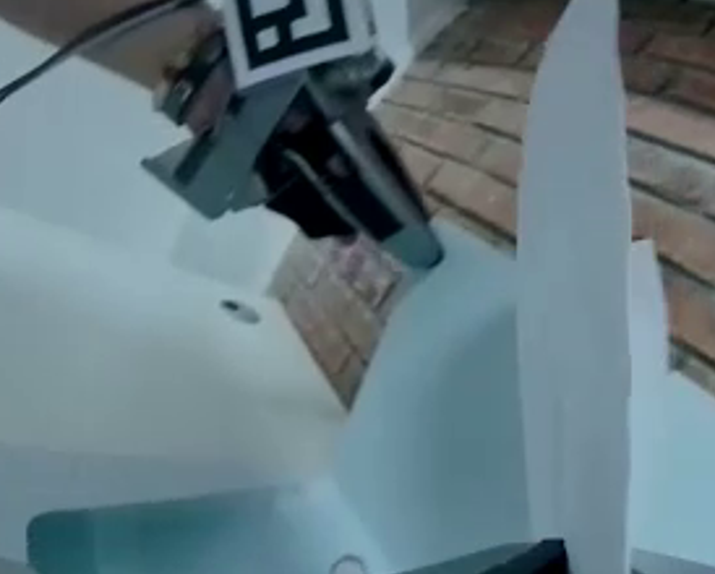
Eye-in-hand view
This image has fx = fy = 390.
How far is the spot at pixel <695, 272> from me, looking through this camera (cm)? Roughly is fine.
25
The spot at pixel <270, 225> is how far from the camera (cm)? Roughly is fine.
85
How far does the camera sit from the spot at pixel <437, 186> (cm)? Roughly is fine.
56
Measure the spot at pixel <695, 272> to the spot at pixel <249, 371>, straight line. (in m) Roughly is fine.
0.51
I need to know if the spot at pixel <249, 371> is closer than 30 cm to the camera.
no
